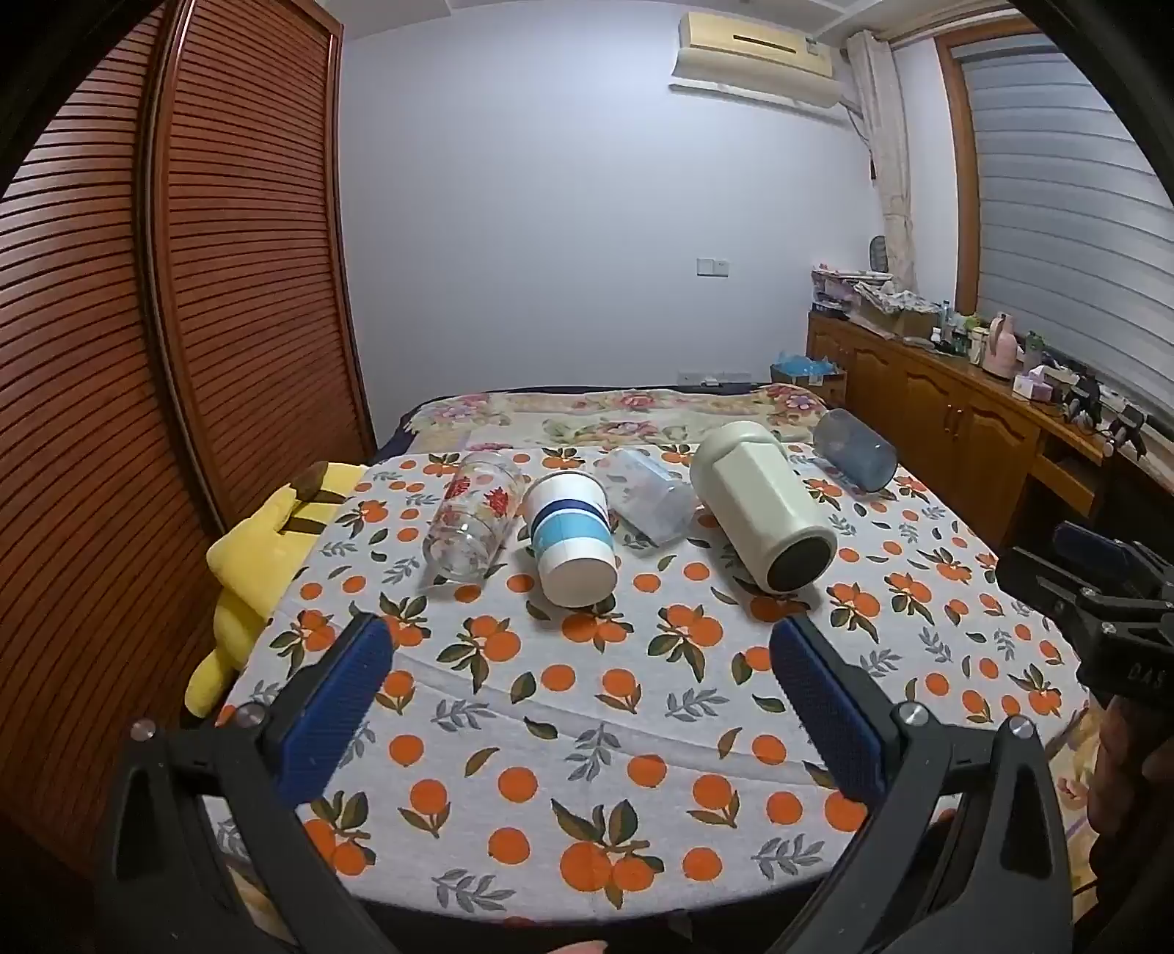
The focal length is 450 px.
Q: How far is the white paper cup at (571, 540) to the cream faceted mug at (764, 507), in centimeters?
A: 14.1
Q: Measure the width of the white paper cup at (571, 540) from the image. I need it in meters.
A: 0.057
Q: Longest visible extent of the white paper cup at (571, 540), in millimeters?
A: 102
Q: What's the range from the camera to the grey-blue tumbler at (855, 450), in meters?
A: 0.438
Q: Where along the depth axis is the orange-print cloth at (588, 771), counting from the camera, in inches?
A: 8.1
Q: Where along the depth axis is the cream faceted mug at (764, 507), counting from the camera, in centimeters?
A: 30.8
